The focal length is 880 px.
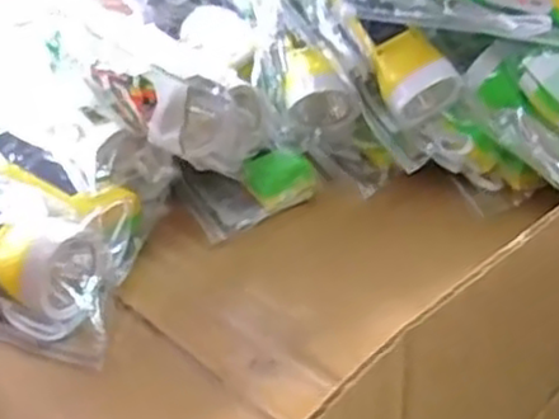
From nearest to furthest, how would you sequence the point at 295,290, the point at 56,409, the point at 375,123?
the point at 56,409 → the point at 295,290 → the point at 375,123

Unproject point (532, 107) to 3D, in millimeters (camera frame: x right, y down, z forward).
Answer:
(172, -70, 590)

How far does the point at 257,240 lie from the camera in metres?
0.58

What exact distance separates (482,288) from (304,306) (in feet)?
1.01

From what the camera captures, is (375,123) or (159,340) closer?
(159,340)

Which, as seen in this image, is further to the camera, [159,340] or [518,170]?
[518,170]

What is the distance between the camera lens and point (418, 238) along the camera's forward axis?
0.59 metres

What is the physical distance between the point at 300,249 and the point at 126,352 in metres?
0.15

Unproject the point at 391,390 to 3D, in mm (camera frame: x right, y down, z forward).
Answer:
(26, 42, 202)

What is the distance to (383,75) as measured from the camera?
0.60 m

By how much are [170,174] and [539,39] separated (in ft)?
0.84

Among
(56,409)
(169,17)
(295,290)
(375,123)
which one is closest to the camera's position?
(56,409)

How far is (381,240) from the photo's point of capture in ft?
1.91

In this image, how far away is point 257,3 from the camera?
66.6cm

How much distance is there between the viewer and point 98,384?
45.8 centimetres

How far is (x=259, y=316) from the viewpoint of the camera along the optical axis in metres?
0.51

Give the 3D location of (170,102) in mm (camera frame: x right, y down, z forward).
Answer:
(-63, -62, 519)

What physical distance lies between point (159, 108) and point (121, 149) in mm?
84

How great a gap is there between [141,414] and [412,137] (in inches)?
11.19

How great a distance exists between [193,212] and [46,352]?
0.475ft

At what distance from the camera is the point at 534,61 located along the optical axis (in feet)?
1.88

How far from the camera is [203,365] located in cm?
47.0

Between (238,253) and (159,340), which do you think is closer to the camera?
(159,340)
